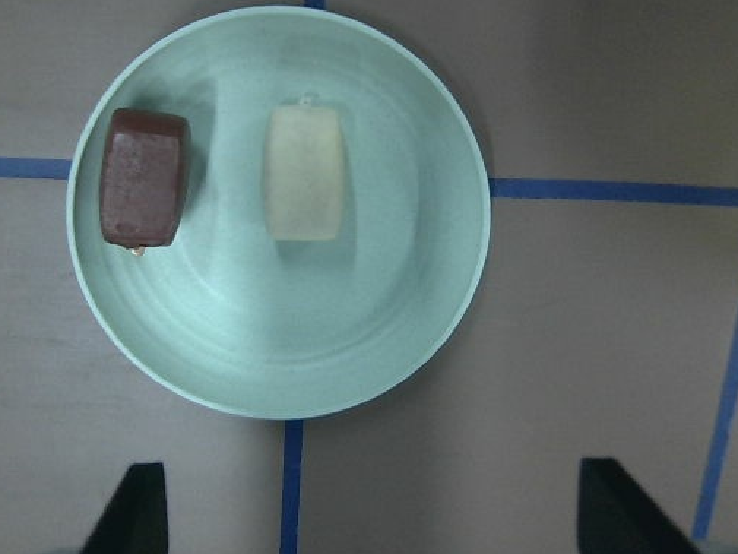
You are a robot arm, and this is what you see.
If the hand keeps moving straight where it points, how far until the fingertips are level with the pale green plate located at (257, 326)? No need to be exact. 192 millimetres
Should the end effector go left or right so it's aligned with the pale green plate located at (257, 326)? Left
